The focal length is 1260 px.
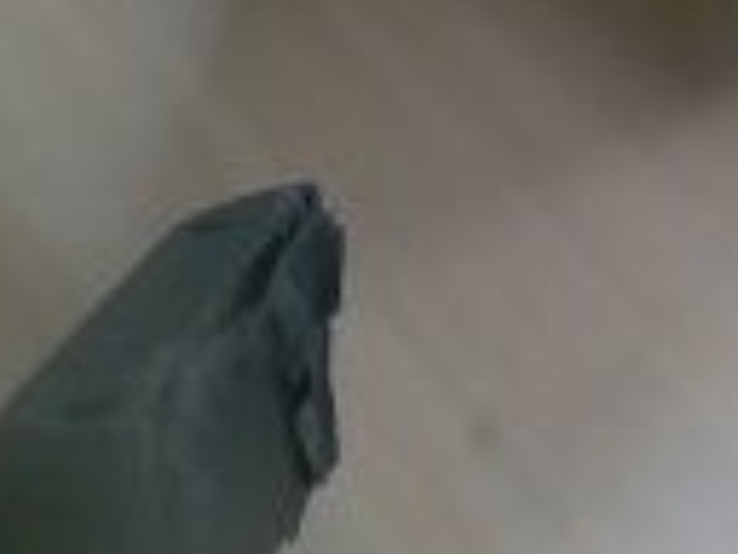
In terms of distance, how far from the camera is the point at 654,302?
0.788ft

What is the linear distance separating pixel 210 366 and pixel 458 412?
6.23 inches

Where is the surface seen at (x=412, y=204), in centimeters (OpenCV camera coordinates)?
(0.9, -1.5, 25.5)

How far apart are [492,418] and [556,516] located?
0.071ft

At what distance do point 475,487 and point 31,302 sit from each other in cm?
9.0

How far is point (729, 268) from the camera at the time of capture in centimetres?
24.3

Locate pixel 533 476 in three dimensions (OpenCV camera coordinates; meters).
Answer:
(0.030, 0.035, 0.224)

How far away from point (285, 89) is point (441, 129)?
0.03 meters

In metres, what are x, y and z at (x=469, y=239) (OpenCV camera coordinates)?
(0.021, -0.008, 0.250)

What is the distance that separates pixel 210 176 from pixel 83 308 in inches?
1.42

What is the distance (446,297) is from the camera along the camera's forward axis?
244mm

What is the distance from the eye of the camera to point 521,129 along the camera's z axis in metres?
0.26

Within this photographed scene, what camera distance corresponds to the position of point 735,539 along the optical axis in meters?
0.22

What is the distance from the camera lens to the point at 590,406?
230 mm

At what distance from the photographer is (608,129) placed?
0.858 ft

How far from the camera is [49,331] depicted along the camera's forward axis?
246mm

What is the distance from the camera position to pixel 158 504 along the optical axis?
70 mm

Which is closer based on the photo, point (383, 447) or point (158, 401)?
point (158, 401)

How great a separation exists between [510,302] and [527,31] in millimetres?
69
